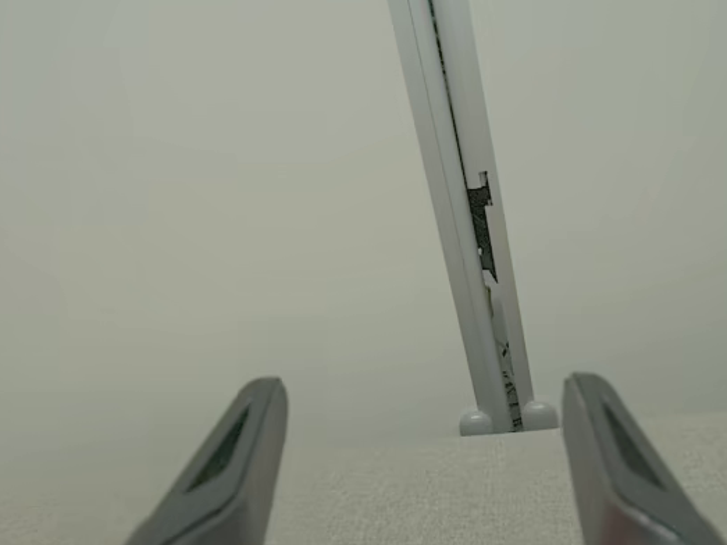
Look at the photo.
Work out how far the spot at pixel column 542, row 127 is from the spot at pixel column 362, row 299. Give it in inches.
approx. 10.2 in
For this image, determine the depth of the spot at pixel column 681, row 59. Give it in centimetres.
approx. 60.4 cm
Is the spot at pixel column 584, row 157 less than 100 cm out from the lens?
yes
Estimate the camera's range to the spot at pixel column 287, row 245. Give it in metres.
approx. 0.746 m
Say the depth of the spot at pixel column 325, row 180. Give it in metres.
approx. 0.713 m
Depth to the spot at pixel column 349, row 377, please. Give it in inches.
approx. 30.7 in
